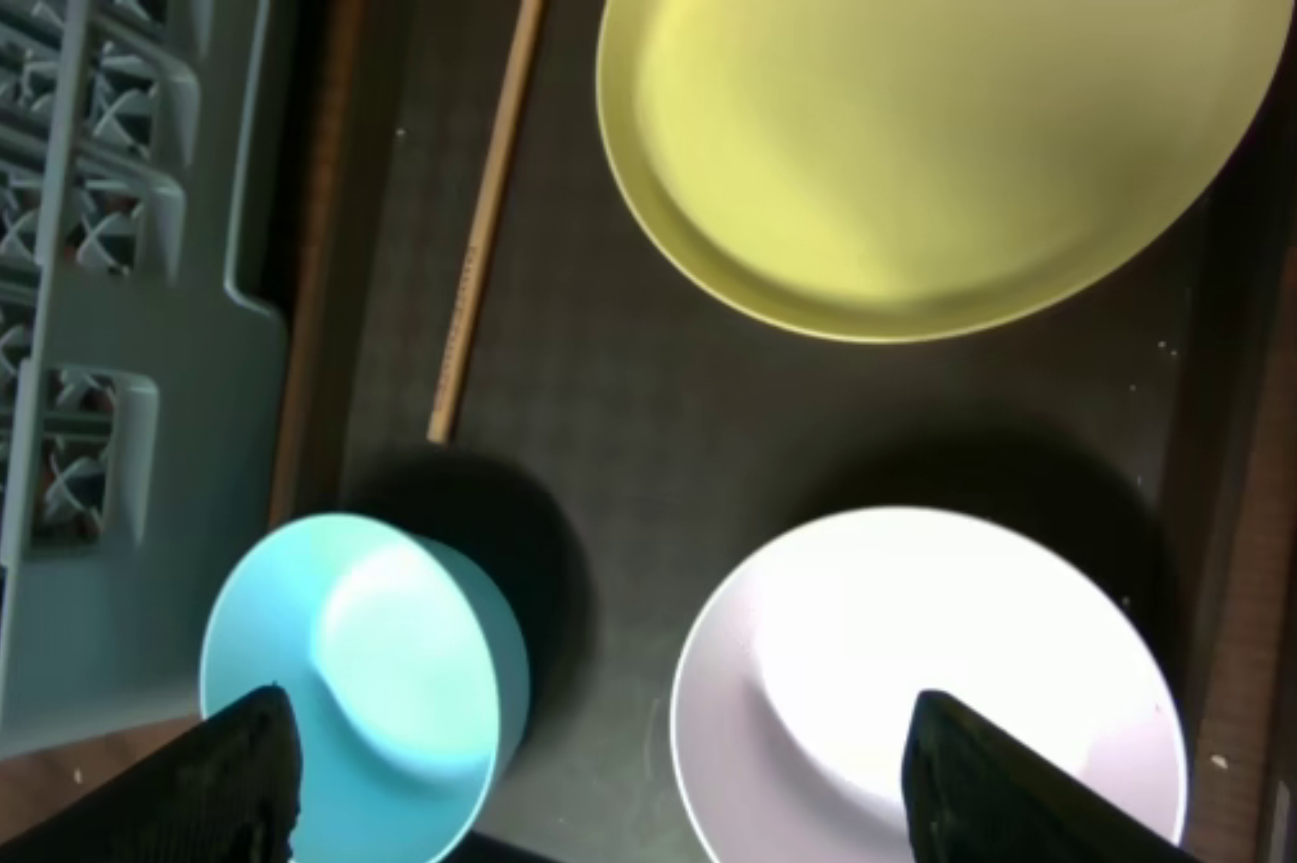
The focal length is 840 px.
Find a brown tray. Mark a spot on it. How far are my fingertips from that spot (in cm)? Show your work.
Where the fingertips would meet: pixel (589, 764), depth ≈ 9.5 cm
Brown tray: pixel (676, 427), depth ≈ 27.8 cm
Ahead = object depth − fingertip depth = 27.8 − 9.5 = 18.3 cm
Right of the fingertips ≈ 2.9 cm
Down from the fingertips ≈ -4.5 cm
Distance = √(ahead² + right² + down²) = √(18.3² + 2.9² + (-4.5)²) = 19.1 cm
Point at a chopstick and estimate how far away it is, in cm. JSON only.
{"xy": [481, 240], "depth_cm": 30.4}
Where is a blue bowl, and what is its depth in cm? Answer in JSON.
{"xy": [360, 617], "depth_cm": 31.6}
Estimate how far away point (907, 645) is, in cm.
24.8
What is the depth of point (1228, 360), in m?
0.22
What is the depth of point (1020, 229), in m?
0.24
